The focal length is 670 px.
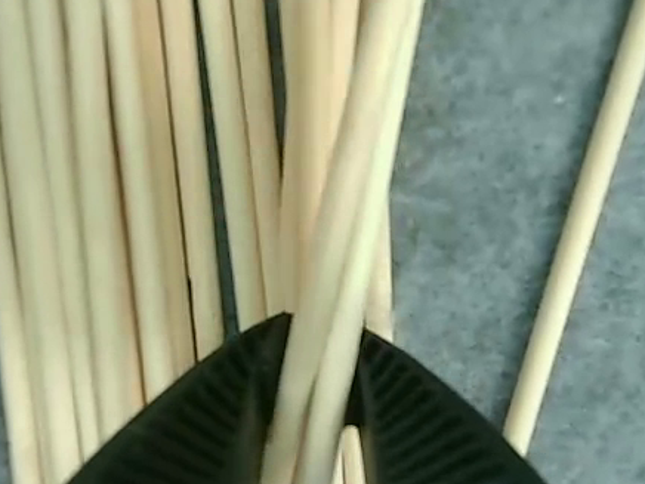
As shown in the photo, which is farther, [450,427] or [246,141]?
[246,141]

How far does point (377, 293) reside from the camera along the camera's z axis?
13.4 centimetres

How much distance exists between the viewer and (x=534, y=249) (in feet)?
0.45

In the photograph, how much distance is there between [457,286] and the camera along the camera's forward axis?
0.14 metres

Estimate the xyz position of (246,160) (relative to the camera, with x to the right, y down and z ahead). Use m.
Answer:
(-0.014, -0.015, 0.124)

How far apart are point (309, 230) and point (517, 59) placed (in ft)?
0.17

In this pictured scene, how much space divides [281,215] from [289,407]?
0.113 ft

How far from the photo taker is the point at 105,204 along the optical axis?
0.13 metres

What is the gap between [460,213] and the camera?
0.441 feet

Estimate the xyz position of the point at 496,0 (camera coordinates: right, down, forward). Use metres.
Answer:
(0.034, -0.047, 0.126)

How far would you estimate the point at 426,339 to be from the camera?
5.49 inches

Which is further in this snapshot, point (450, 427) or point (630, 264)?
point (630, 264)

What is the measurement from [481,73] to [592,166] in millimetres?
29

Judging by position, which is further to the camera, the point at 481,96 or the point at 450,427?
the point at 481,96

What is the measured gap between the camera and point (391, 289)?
137 mm

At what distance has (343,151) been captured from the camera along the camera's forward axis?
4.44 inches

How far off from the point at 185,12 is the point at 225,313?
0.187 ft
